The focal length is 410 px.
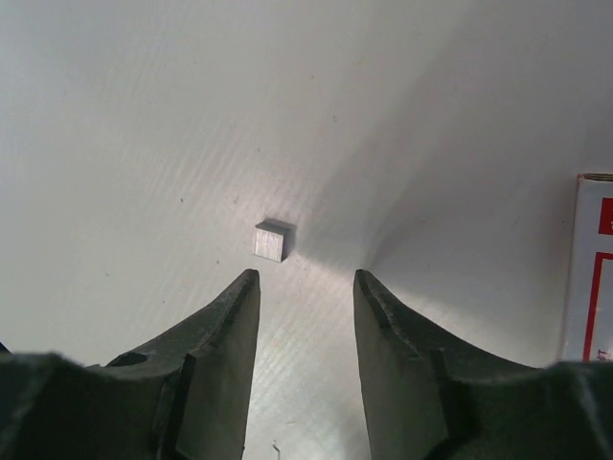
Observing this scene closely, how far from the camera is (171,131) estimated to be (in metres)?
0.172

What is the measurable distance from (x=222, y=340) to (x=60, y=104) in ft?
0.554

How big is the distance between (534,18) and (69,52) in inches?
7.26

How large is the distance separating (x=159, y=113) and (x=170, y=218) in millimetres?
46

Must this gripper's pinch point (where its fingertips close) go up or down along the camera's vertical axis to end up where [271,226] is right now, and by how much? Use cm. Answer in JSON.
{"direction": "up", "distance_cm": 1.9}

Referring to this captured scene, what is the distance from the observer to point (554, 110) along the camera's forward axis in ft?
0.376

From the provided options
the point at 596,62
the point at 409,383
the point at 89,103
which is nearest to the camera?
the point at 409,383

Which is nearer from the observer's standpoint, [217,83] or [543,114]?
[543,114]

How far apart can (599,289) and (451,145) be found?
0.058 meters

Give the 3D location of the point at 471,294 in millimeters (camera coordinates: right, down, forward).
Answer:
(56, 22, 139)

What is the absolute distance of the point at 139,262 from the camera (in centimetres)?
20.3

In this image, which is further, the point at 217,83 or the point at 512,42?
the point at 217,83

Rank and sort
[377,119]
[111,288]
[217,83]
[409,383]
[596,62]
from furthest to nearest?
[111,288] > [217,83] > [377,119] > [596,62] > [409,383]

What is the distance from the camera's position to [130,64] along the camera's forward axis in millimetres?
171

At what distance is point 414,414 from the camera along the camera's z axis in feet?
0.204

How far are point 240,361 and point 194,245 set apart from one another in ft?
0.297

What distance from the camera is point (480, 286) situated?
0.450 feet

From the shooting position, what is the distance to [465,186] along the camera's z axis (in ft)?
0.428

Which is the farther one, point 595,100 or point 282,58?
point 282,58

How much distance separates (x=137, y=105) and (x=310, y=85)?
0.081 metres

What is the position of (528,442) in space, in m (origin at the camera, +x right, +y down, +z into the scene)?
(0.020, 0.019, 0.037)

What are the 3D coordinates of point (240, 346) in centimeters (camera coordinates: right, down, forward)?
(-1.7, 3.0, 10.4)

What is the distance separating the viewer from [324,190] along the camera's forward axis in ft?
0.496

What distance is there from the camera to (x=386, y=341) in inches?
3.33

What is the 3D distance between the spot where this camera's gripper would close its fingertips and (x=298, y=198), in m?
0.030

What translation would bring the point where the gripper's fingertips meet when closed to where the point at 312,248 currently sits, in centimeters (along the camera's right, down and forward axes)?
(0.3, -1.0, 1.1)

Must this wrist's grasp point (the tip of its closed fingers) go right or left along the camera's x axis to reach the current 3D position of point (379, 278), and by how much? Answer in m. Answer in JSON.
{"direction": "right", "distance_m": 0.027}
